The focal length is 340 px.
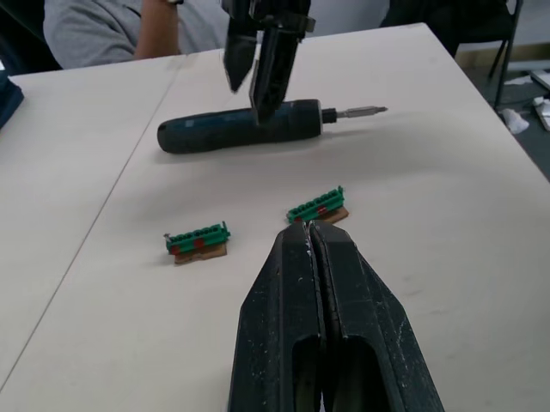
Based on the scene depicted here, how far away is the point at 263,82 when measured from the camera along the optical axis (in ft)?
0.79

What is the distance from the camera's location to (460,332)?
17.7 centimetres

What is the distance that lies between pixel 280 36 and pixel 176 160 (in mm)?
183

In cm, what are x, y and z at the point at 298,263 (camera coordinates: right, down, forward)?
(0.5, 1.2, 7.1)

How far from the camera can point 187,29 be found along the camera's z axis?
89.5 centimetres

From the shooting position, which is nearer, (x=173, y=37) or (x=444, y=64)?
(x=444, y=64)

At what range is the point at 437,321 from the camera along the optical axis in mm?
184

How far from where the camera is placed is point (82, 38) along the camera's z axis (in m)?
0.81

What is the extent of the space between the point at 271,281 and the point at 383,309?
0.073 feet

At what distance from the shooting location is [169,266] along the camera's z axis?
0.25 meters

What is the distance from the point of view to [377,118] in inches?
13.84

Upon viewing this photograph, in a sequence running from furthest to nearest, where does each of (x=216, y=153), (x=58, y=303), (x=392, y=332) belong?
(x=216, y=153) → (x=58, y=303) → (x=392, y=332)

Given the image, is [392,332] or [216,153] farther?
[216,153]

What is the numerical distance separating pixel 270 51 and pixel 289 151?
11.8cm

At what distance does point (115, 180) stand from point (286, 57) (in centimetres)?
21.9

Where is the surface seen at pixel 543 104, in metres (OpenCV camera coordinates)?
(1.111, -0.418, 1.378)

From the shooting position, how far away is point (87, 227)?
0.977ft

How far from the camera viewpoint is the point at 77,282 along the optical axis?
0.25m

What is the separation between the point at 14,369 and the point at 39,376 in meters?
0.02

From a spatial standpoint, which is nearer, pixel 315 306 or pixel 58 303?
pixel 315 306

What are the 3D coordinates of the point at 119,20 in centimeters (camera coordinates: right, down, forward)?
(-39.2, -46.5, 83.9)

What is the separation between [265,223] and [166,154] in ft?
0.54

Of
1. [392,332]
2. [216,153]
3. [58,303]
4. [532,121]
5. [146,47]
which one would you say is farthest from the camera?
[532,121]
